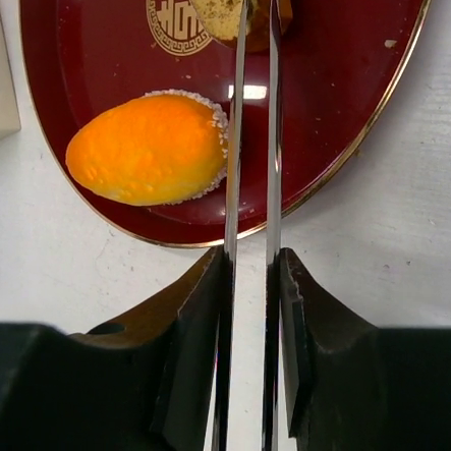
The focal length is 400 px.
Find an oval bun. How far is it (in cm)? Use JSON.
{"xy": [147, 148], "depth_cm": 19.6}
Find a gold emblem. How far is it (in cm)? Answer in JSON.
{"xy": [167, 18], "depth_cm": 24.9}
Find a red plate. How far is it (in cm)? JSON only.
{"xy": [350, 85], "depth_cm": 19.1}
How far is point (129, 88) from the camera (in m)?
0.275
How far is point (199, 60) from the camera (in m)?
0.240
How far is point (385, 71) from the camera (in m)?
0.181
